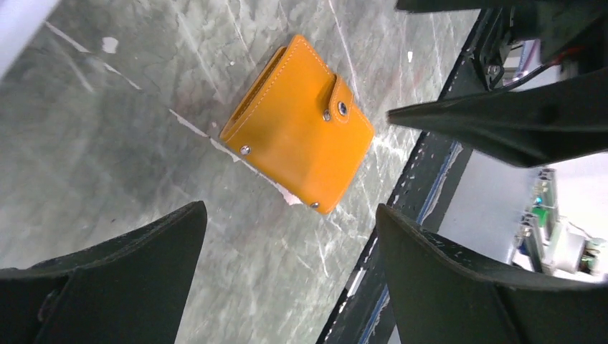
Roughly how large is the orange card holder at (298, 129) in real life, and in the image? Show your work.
Real size ≈ 8.3 cm
Edge pixels: (270, 178), (341, 79)
Size in the image = √((341 − 270)² + (178 − 79)²) = 122 px
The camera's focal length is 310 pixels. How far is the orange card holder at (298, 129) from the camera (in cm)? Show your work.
Depth = focal length × real size / size in the image = 310 × 8.3 / 122 = 21.1 cm
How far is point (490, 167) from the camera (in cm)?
48.0
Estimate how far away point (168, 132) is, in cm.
16.2
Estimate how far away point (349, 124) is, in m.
0.22
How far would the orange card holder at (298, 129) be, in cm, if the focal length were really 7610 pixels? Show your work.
Depth = focal length × real size / size in the image = 7610 × 8.3 / 122 = 517.7 cm
